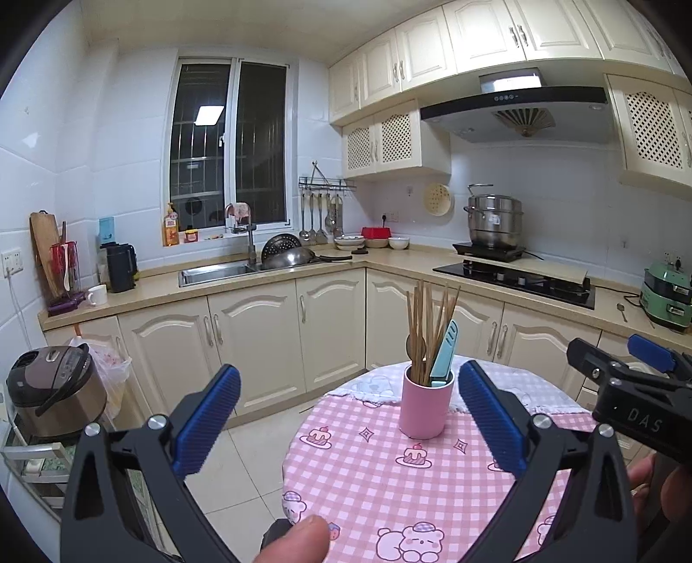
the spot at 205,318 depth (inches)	40.4
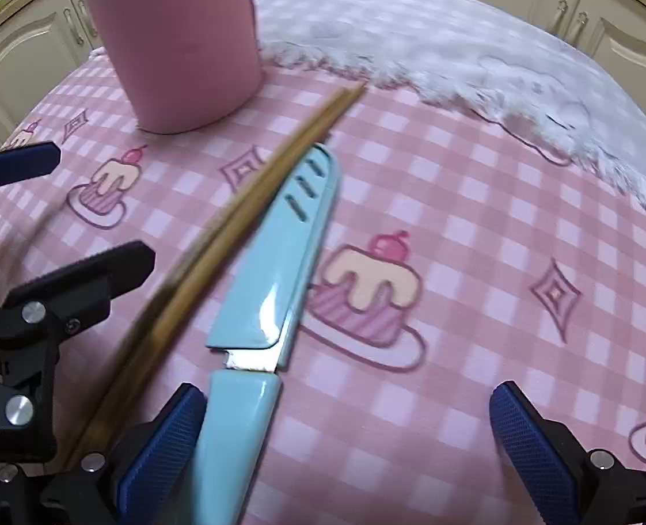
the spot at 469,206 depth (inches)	5.6
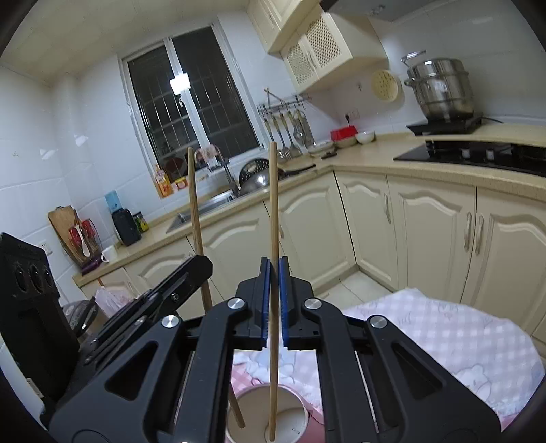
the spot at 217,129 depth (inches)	60.5
